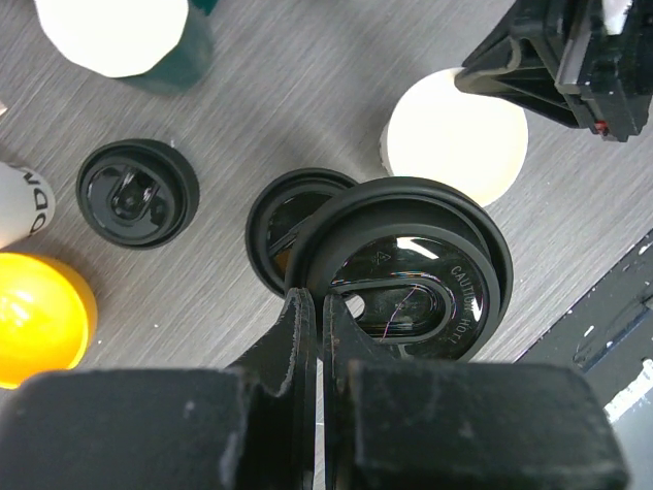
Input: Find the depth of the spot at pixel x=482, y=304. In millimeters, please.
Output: 149 millimeters.
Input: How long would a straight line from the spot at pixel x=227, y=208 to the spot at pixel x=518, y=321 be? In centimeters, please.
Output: 29.7 centimeters.
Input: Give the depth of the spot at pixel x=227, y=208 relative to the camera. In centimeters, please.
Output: 36.0 centimeters.
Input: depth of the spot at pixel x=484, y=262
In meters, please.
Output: 0.139 meters.
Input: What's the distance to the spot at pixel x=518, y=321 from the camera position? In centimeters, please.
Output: 39.3 centimeters.
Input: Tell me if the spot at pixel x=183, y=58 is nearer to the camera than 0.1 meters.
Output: No.
